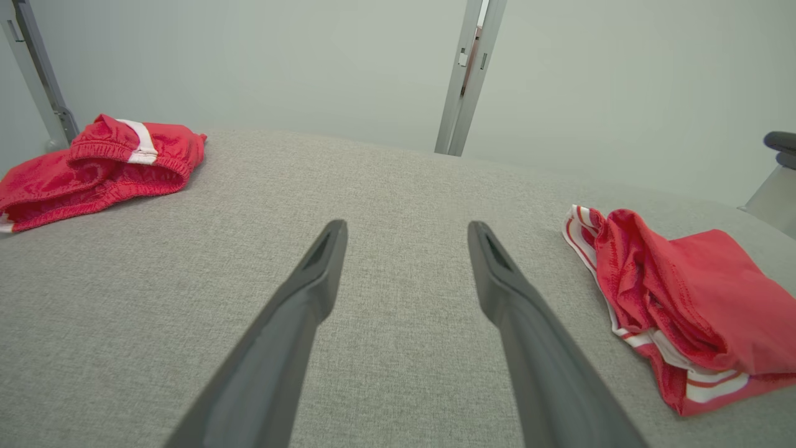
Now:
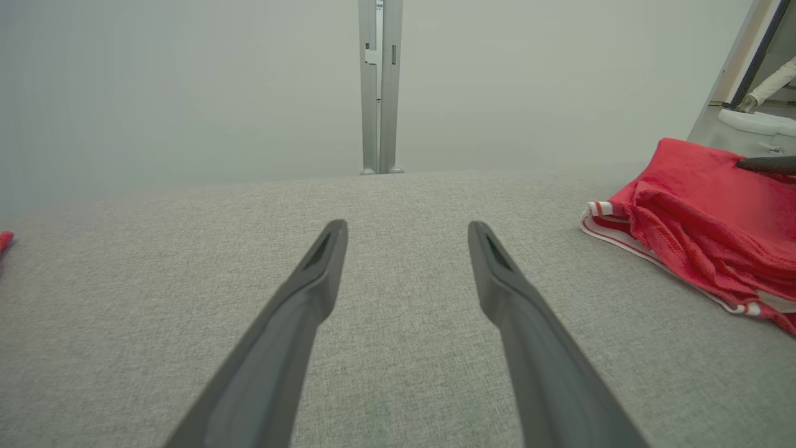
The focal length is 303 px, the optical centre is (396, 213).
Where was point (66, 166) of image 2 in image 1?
[208, 102]
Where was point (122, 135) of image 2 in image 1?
[255, 87]
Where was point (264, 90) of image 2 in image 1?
[371, 72]
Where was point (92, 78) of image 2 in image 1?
[246, 38]
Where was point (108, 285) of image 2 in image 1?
[279, 177]
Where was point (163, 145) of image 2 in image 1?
[283, 101]
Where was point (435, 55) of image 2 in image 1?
[520, 67]
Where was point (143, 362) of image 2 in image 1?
[308, 218]
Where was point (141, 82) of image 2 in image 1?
[280, 48]
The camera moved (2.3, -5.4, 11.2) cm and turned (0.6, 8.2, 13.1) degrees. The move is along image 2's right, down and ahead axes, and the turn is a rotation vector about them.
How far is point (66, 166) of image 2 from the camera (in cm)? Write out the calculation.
Same point in image 1: (208, 102)
Lens distortion: too large to triangulate
Depth ≈ 57.3 cm
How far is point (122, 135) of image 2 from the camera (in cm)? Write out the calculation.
Same point in image 1: (255, 87)
Lens distortion: too large to triangulate
Depth ≈ 57.0 cm
